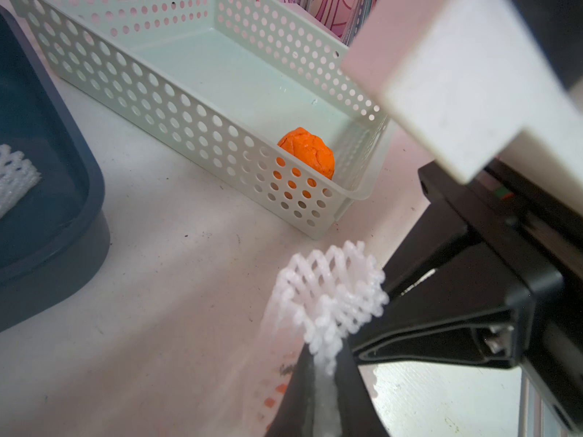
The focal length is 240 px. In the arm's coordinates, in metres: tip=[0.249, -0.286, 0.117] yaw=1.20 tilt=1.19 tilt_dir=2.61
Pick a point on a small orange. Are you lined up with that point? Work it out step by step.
Small orange: at (300, 143)
Going straight down, the gripper lands at: (325, 352)
Error right in the picture ≈ -0.010 m
Error up in the picture ≈ 0.173 m
Picture right, in the arm's axes = (cos(yaw), sin(yaw)) = (cos(1.20), sin(1.20)) = (0.362, 0.932)
Picture up, in the arm's axes = (-sin(yaw), cos(yaw)) = (-0.932, 0.362)
Move = error right · picture right + error up · picture up = -0.010 · (0.362, 0.932) + 0.173 · (-0.932, 0.362) = (-0.165, 0.053) m
Target = tip + move = (0.249, -0.286) + (-0.165, 0.053) = (0.084, -0.233) m
Length of the move = √((-0.165)² + 0.053²) = 0.173 m
Lined up (within 0.02 m)? 0.173 ≥ 0.02, so no
